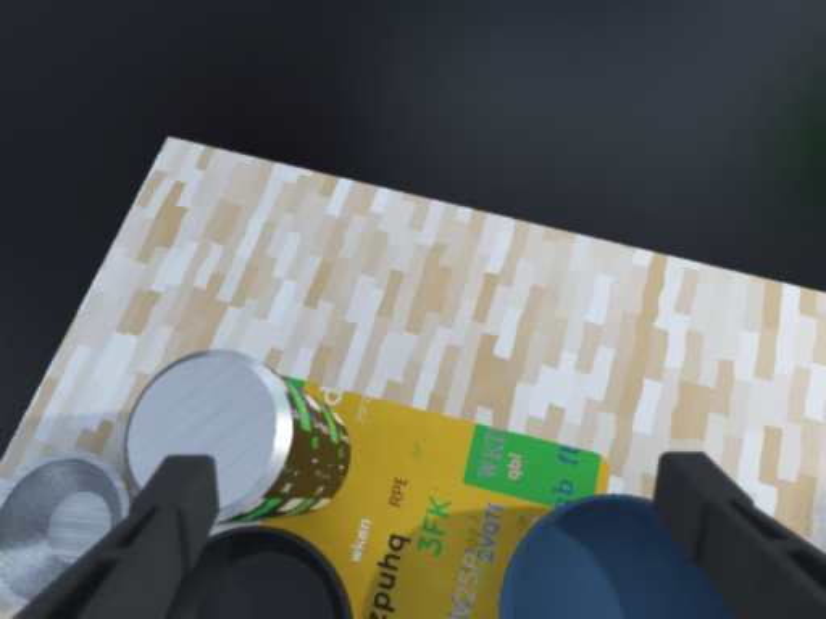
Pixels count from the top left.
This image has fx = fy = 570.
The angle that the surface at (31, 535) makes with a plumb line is 47 degrees.
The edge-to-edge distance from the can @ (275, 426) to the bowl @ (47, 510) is 2.1 inches.
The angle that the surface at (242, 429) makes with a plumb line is 90 degrees.
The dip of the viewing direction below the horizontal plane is 71 degrees.
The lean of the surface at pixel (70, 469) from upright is 42 degrees.
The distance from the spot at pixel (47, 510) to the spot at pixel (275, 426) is 8.2 inches.
